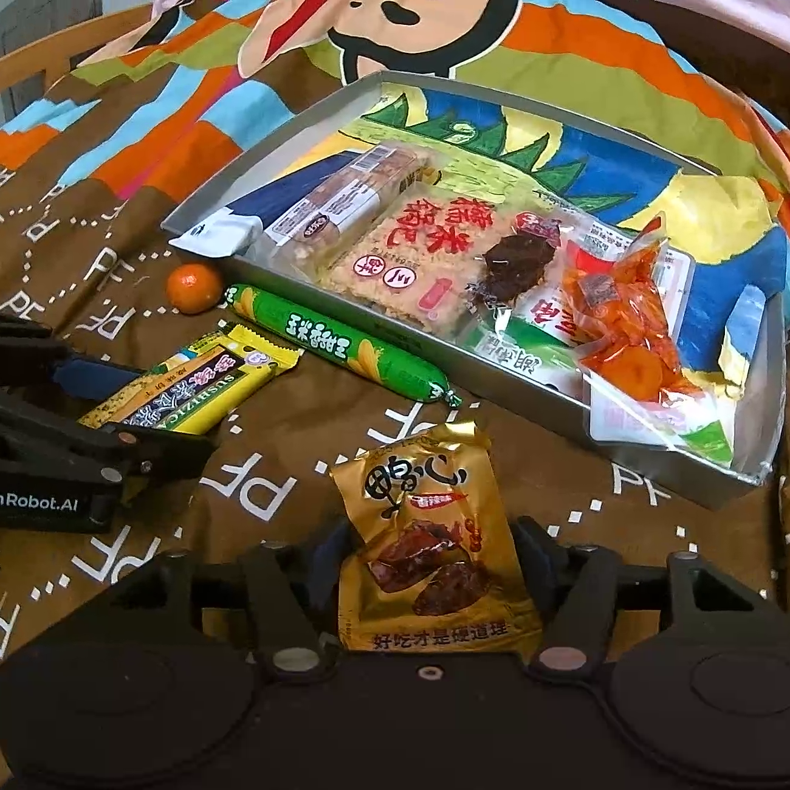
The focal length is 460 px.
Pulled directly away from the camera, would the orange-printed packet located at x=433, y=580 lead the way ahead of the green stick-shaped sausage?
No
Suppose scene points in front of the lens get negative z values. Which object's z is the minimum of the two, the orange-printed packet located at x=433, y=580 or the green stick-shaped sausage?
The green stick-shaped sausage
